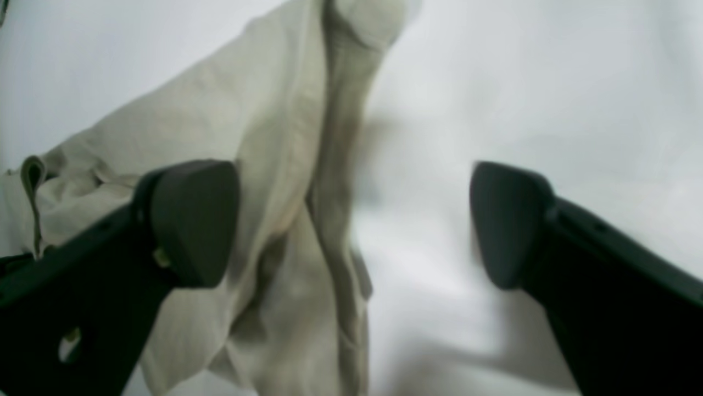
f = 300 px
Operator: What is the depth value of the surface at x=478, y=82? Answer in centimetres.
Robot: 12.1 cm, roughly.
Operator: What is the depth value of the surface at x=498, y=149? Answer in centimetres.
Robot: 12.0 cm, roughly.
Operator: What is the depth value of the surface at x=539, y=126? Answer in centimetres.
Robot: 11.3 cm, roughly.
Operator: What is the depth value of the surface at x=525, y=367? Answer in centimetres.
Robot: 12.3 cm, roughly.
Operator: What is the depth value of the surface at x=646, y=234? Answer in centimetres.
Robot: 10.1 cm, roughly.
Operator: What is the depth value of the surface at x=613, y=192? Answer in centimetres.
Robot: 10.5 cm, roughly.
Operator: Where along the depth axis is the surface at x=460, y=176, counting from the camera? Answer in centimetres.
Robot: Estimated at 12.8 cm.
